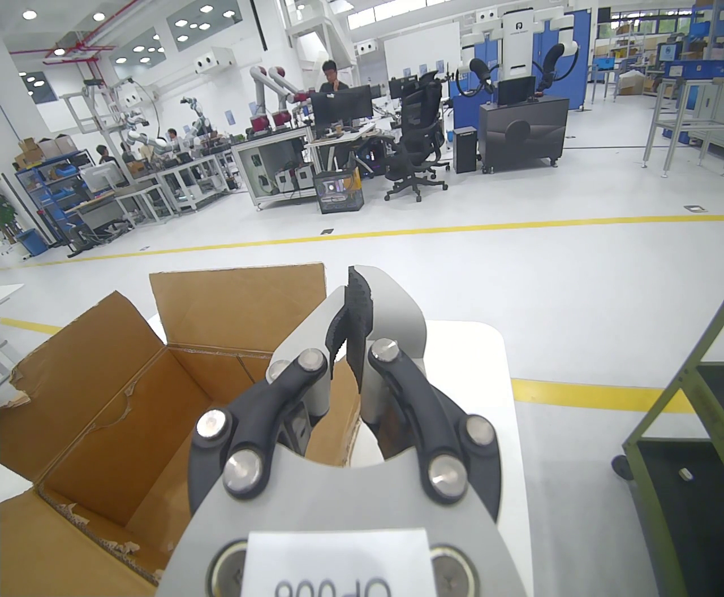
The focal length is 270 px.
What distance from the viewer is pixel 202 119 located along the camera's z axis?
4.902 metres

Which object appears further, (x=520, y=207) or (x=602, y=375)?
(x=520, y=207)

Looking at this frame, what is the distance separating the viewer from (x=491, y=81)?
3.165m

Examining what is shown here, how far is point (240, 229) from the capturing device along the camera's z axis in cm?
333.9

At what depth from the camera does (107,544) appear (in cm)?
21.6

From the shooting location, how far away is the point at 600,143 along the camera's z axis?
333.8 centimetres

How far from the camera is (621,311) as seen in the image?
123.4cm

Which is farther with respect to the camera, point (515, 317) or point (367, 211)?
point (367, 211)

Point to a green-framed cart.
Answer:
(679, 428)

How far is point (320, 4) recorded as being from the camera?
5.170 metres

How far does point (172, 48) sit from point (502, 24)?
263.26 inches

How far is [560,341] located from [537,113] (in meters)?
2.953

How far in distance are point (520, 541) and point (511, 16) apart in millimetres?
3922

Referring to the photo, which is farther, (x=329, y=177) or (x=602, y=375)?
(x=329, y=177)

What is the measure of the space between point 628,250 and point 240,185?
593.8cm

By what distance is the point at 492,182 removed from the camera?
2.947 metres

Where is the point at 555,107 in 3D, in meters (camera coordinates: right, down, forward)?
(2.206, -2.035, 2.729)

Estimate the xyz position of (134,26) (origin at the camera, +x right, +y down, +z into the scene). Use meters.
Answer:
(-4.657, -5.688, 5.010)
